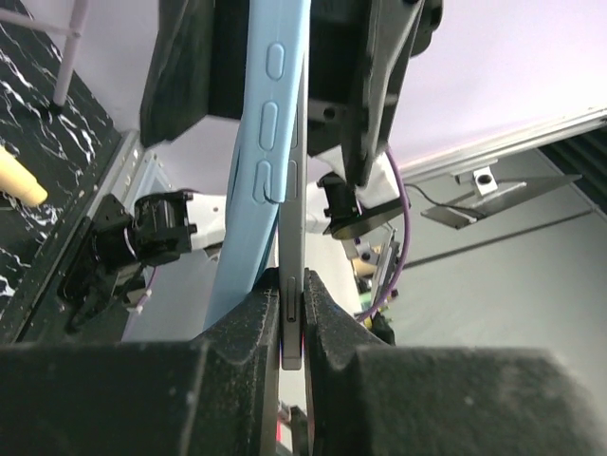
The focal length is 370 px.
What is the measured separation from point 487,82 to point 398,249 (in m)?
0.37

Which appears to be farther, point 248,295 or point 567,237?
point 567,237

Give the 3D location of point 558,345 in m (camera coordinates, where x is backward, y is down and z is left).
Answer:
(-2.374, 0.738, -1.693)

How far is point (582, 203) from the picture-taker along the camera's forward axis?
297.1cm

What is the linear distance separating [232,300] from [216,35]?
125 millimetres

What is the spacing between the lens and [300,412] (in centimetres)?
103.1

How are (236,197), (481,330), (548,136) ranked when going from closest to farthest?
(236,197) → (548,136) → (481,330)

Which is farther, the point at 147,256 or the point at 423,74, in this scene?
the point at 423,74

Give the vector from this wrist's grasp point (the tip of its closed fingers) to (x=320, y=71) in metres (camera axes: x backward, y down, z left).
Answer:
(-0.033, -0.096, -0.013)

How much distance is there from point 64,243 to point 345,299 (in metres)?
2.38

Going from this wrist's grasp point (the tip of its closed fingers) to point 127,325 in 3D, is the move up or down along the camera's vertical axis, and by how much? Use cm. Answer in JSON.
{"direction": "down", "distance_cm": 11.9}

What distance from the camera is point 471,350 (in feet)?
0.11

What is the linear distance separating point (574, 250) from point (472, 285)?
792mm

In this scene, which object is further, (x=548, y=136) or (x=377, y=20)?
(x=548, y=136)

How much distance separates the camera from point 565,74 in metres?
0.70

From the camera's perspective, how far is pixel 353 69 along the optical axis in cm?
18.2

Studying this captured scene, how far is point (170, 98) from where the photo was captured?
4.84 inches

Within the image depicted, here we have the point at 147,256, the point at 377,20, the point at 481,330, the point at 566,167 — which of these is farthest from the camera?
the point at 566,167

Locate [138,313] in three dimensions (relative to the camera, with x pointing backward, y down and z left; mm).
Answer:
(-567, 127, 242)

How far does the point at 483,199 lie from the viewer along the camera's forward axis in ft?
2.51

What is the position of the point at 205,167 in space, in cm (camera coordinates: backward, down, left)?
(-79.0, -13.5, 19.4)

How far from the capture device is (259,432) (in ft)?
0.24

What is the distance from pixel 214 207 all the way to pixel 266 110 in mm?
416

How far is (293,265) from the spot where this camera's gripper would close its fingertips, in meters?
0.04

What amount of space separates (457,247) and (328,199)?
282.2 cm

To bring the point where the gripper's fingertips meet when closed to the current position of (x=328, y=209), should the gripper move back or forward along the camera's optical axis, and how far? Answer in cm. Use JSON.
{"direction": "forward", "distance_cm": 37.0}

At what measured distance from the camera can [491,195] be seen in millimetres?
767
